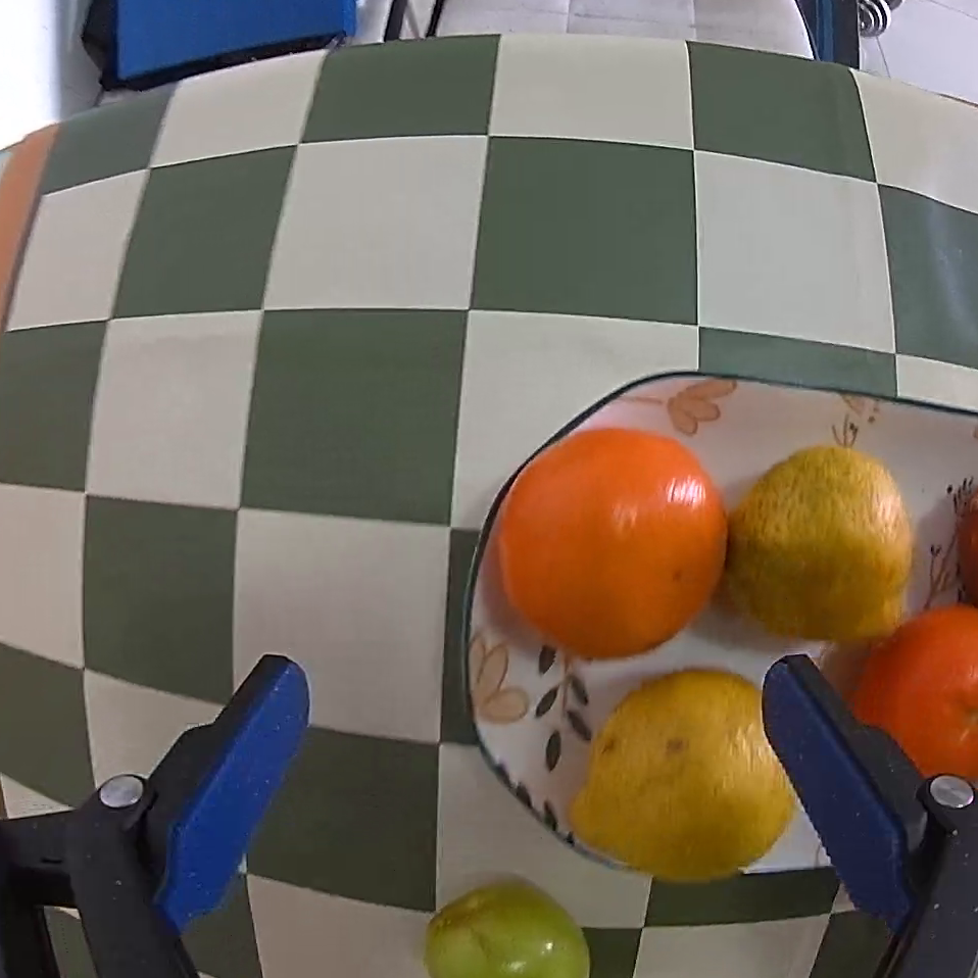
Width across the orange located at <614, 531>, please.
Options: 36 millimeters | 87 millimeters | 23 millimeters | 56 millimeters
56 millimeters
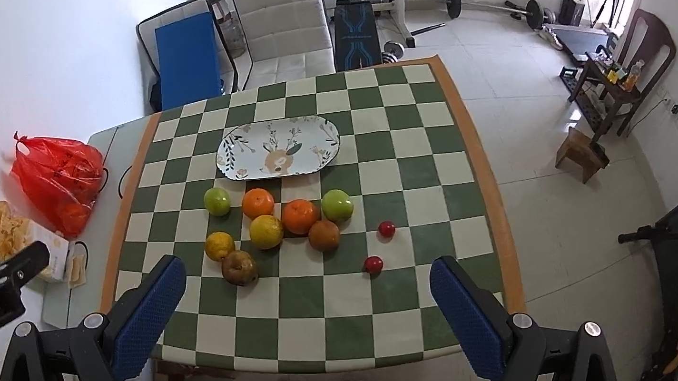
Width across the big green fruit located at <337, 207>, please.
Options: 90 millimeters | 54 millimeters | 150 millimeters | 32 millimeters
54 millimeters
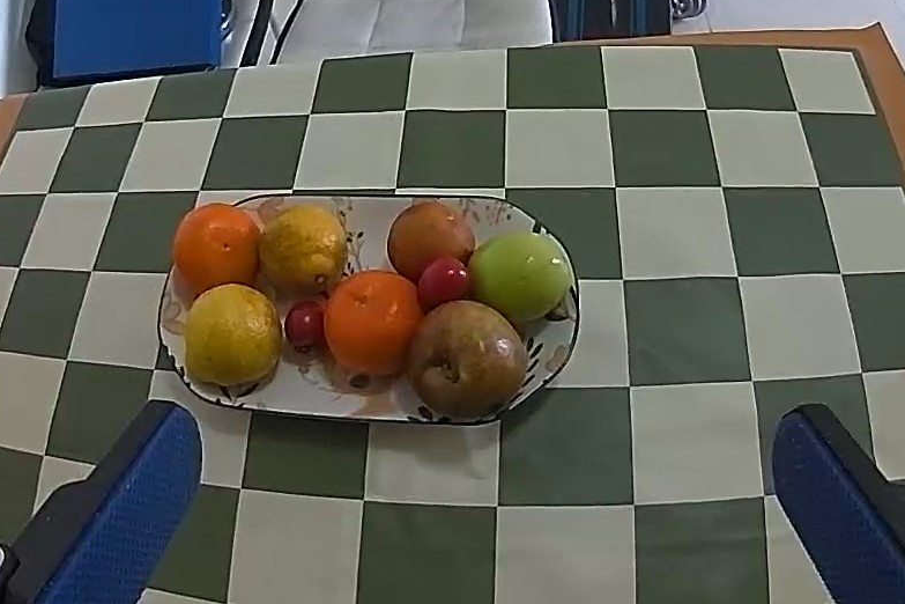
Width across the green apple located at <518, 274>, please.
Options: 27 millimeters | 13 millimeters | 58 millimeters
58 millimeters
